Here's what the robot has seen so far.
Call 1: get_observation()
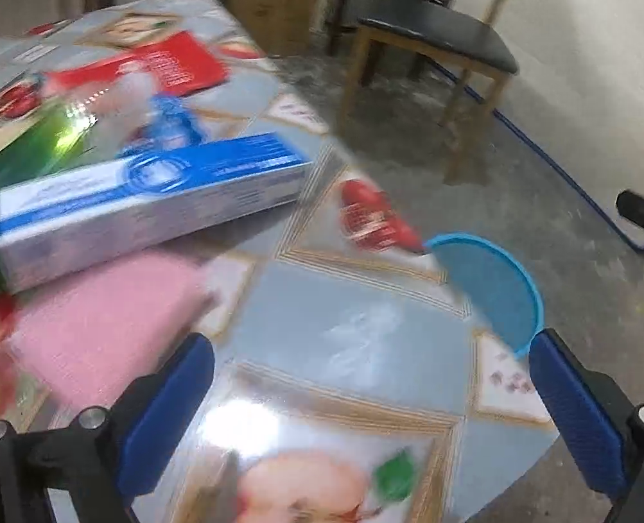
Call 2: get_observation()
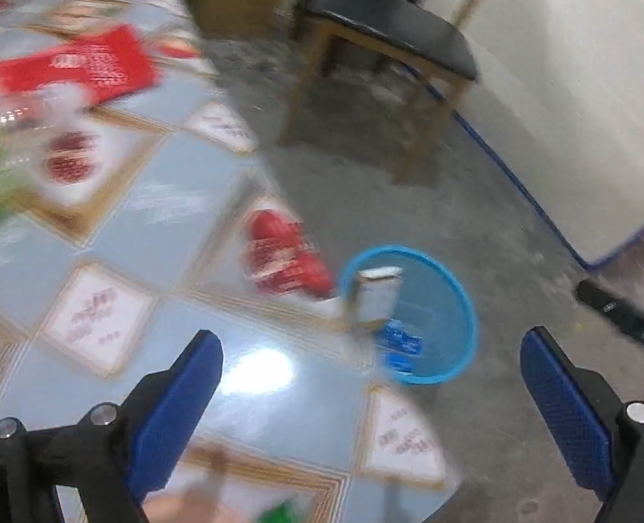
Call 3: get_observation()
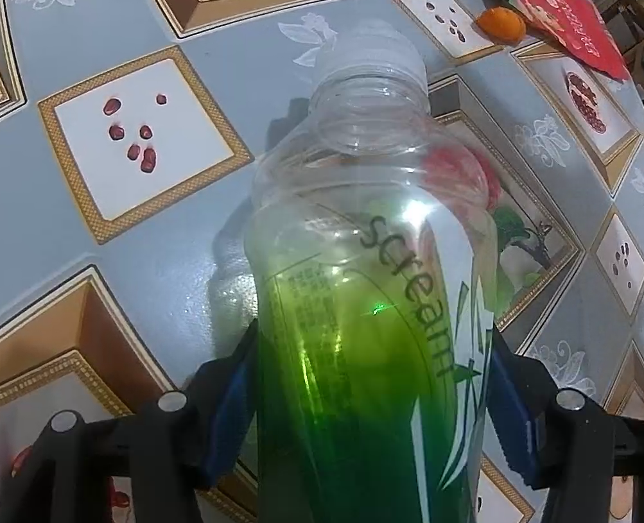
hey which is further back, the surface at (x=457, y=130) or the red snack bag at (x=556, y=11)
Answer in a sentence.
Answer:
It's the red snack bag at (x=556, y=11).
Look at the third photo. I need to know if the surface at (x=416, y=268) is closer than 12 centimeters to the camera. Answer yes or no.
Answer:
yes
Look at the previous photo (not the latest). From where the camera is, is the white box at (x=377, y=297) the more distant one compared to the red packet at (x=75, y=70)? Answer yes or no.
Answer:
yes
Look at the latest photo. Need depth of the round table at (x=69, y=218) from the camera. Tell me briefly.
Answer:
Roughly 11.6 centimeters from the viewpoint.
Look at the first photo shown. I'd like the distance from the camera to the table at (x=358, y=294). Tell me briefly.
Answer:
24.5 centimeters.
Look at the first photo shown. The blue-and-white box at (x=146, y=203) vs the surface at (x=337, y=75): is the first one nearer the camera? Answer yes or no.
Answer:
yes
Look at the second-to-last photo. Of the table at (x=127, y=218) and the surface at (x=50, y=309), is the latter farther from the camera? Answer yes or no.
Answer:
no
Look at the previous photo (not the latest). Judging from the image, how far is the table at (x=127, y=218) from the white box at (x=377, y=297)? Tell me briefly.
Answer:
roughly 45.2 centimeters
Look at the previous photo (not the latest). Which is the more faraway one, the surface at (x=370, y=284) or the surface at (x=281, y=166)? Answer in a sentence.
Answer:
The farther one is the surface at (x=281, y=166).
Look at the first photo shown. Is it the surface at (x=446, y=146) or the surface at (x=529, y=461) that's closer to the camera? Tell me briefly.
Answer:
Closer: the surface at (x=529, y=461)
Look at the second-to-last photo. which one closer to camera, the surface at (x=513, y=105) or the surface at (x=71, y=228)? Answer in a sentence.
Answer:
The nearer one is the surface at (x=71, y=228).
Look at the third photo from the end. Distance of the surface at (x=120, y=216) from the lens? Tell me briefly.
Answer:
18.5 centimeters from the camera.
